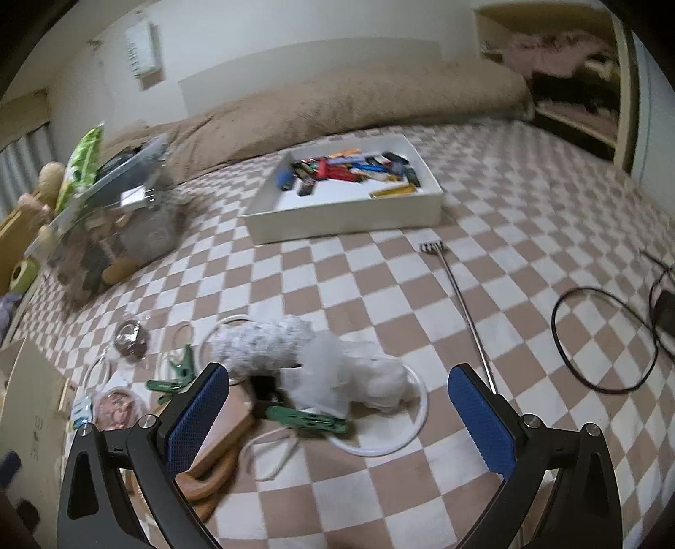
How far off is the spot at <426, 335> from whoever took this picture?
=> About 8.3 in.
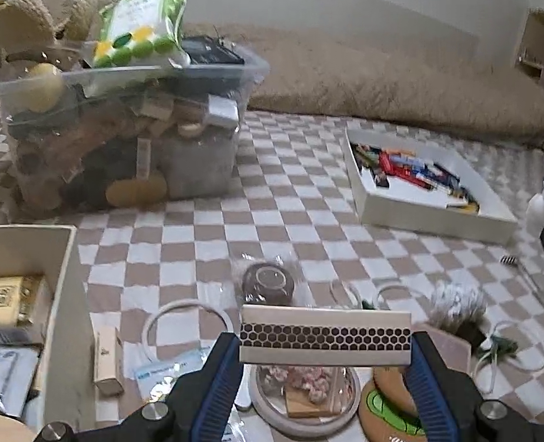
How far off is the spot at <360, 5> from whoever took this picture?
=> About 43.5 in.
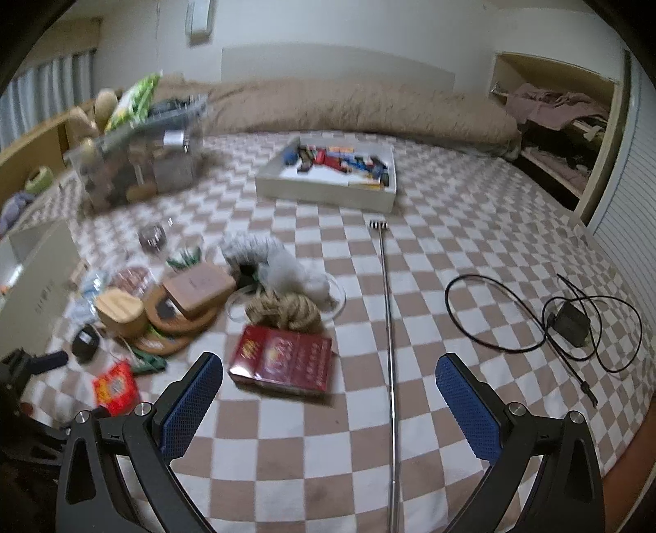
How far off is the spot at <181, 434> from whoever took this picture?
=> About 2.6 in.
